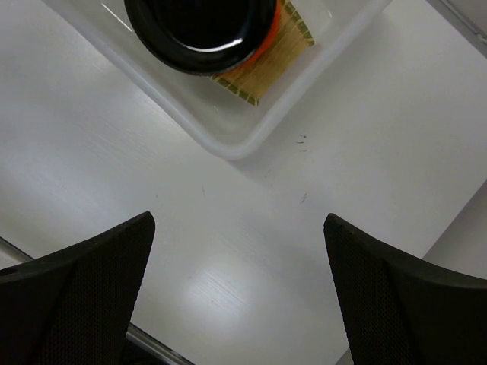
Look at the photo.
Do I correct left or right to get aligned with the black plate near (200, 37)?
Left.
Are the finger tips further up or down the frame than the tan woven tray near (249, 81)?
Down.
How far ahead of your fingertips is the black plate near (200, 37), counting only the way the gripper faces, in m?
0.225 m.
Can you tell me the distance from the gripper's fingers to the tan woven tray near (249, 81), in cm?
32.3 cm.
